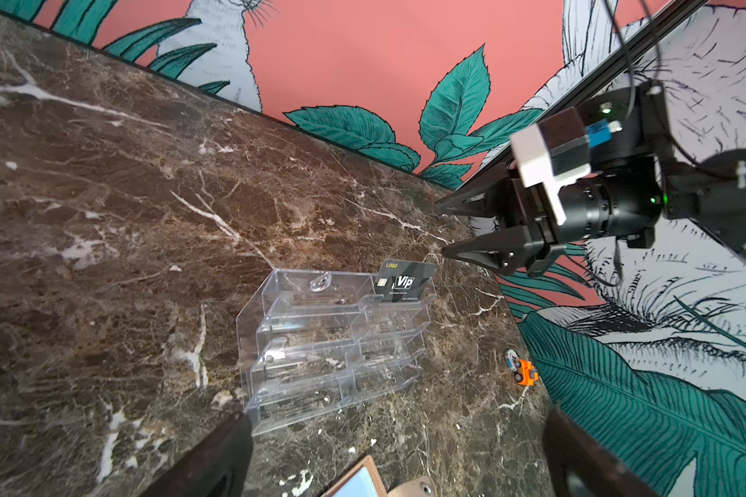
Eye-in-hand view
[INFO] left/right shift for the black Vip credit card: right 0.4 in
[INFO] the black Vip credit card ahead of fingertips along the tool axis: 9.1 in
